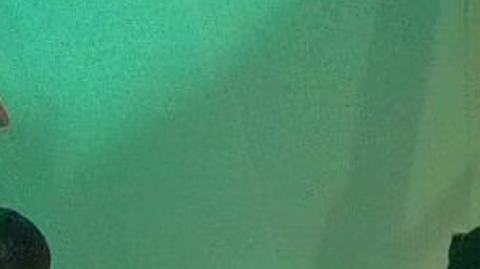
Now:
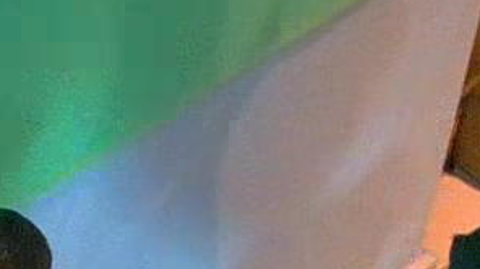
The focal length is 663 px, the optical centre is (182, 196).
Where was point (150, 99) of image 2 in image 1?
out of view
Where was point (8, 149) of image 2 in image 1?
out of view
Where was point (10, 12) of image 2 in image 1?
[193, 263]
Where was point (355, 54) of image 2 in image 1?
out of view
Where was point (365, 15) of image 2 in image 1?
out of view
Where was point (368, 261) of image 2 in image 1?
out of view
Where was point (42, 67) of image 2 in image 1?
out of view
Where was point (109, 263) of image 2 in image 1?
out of view
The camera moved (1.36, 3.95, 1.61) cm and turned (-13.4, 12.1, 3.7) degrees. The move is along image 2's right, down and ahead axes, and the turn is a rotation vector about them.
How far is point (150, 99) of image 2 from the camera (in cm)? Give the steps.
In image 1: out of view, so can't triangulate
Depth: about 37.1 cm
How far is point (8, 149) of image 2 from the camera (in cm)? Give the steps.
In image 1: out of view, so can't triangulate
Depth: about 32.0 cm
